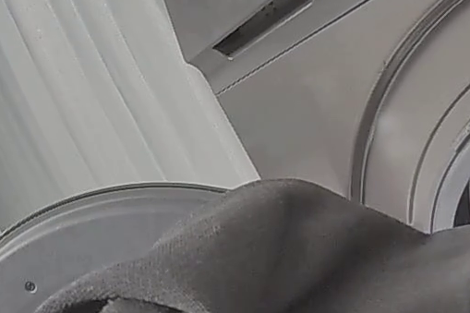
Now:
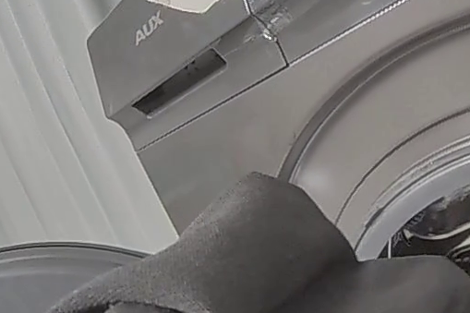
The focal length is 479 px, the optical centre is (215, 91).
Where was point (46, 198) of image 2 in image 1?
[105, 162]
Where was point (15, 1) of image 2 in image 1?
out of view
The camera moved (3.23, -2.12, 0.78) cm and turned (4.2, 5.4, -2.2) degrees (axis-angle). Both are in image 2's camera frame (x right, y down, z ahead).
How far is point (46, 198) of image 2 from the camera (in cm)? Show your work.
Match in image 1: (105, 162)
Lens distortion: too large to triangulate
Depth by eye ≈ 174.6 cm
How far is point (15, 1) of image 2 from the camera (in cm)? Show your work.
Match in image 1: out of view, so can't triangulate
Depth by eye ≈ 152.8 cm
